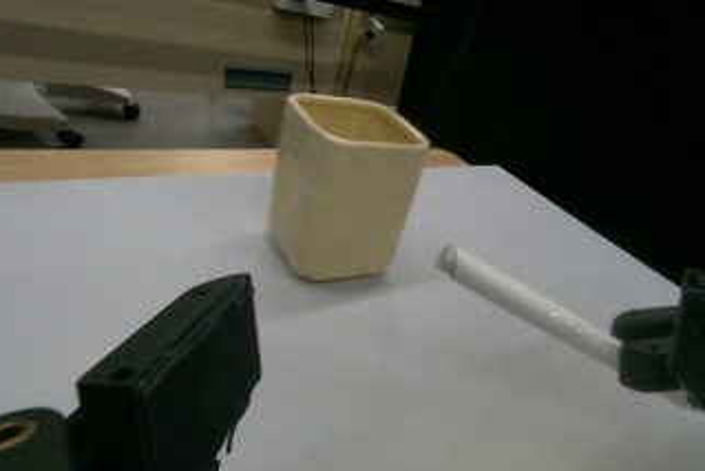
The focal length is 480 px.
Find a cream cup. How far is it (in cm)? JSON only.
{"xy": [345, 182], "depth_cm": 29.2}
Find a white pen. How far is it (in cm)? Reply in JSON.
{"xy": [520, 301], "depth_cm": 19.0}
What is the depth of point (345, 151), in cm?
28.0
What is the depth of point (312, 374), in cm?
27.1
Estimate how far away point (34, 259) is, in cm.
28.1
